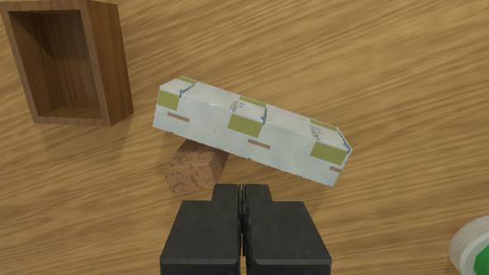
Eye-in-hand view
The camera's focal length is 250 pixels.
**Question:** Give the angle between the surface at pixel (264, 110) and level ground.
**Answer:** Roughly 90 deg

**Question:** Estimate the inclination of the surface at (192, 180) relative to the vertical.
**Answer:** Roughly 90 deg

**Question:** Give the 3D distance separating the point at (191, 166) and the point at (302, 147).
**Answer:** Roughly 92 mm

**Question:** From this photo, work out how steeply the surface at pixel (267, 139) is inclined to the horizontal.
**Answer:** Roughly 0 deg

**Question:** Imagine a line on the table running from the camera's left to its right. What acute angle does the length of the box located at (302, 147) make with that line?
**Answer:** Roughly 17 deg

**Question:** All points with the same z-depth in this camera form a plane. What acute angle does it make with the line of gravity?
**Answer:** Roughly 66 deg

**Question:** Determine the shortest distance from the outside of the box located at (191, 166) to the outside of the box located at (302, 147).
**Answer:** Roughly 5 mm

